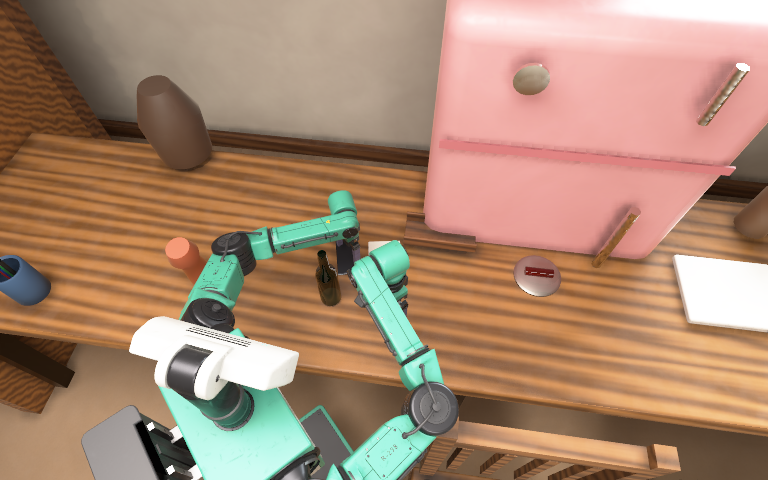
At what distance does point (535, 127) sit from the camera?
3.470 feet

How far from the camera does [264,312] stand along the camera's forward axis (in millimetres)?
1335

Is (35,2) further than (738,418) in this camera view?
Yes

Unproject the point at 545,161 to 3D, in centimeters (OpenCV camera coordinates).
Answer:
(39.6, -19.2, 114.1)

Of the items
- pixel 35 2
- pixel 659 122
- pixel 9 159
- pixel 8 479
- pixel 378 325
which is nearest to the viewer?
pixel 378 325

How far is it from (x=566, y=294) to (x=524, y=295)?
0.406 feet

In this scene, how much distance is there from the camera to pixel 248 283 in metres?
1.387

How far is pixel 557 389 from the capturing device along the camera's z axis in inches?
47.77

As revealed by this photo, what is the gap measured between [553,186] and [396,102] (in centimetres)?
138.5

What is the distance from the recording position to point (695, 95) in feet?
3.069

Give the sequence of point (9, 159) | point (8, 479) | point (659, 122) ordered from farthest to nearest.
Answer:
point (8, 479), point (9, 159), point (659, 122)

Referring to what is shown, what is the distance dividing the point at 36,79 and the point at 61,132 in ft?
0.717

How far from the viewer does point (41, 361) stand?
6.017ft

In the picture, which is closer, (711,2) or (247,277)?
(711,2)

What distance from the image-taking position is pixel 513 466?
1820 mm

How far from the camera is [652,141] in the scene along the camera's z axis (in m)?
1.046

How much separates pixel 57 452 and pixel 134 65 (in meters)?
1.858

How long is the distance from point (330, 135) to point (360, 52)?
0.591 meters

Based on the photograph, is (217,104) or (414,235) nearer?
(414,235)

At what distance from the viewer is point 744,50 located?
85.3 cm

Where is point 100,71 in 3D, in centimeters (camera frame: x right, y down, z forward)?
(-152.8, -90.8, 250.8)

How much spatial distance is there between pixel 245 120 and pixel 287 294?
1.633 m

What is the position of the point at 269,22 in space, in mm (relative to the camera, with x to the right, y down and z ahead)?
(-524, -995, 2129)
